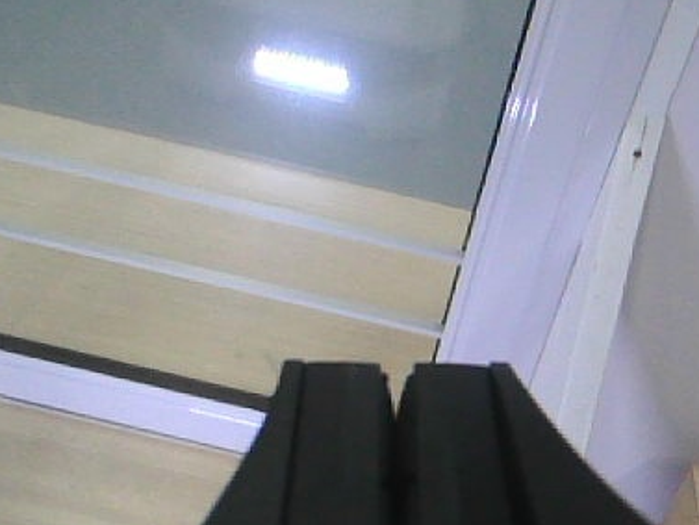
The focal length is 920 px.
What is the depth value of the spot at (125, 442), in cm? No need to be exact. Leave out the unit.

113

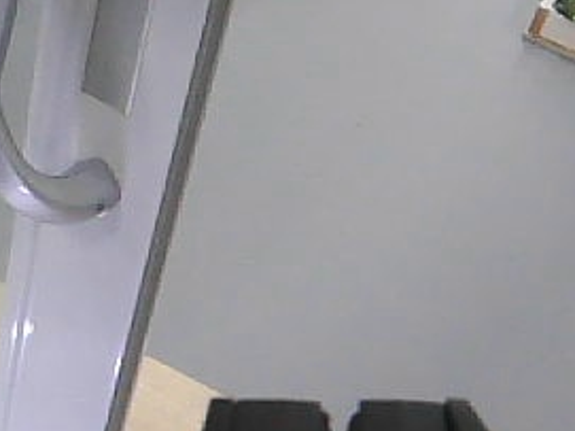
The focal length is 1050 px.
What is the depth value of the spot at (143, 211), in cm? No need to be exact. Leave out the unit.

47

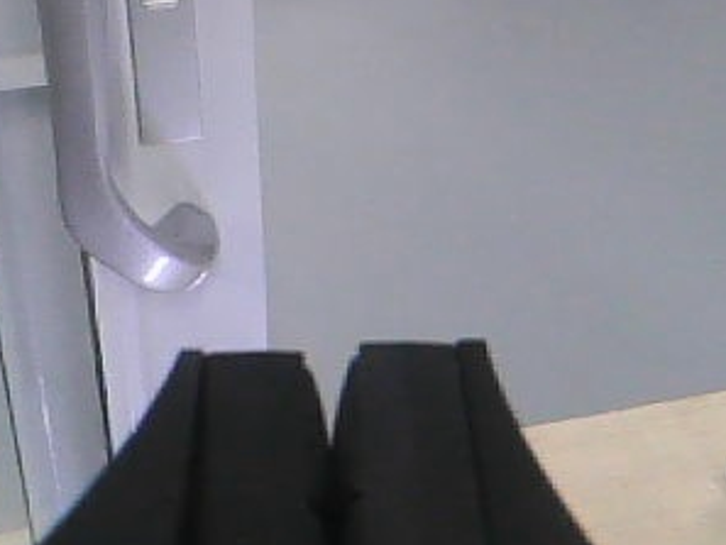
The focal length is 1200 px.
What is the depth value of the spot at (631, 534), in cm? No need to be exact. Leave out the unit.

140

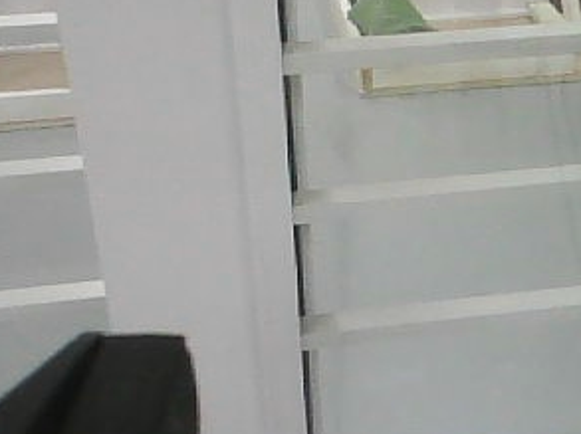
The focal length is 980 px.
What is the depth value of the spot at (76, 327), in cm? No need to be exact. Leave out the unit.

45

